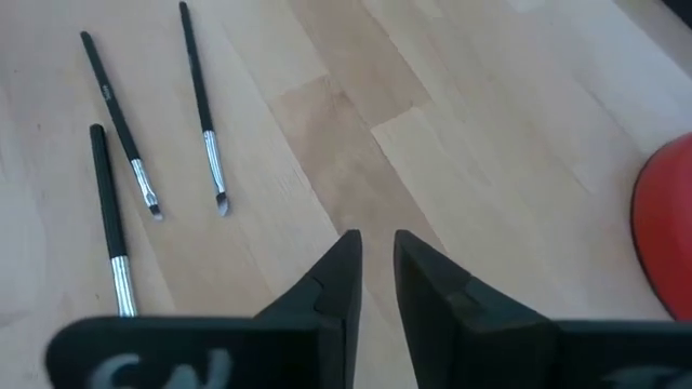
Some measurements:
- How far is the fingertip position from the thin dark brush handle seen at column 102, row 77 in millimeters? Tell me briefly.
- 220 mm.
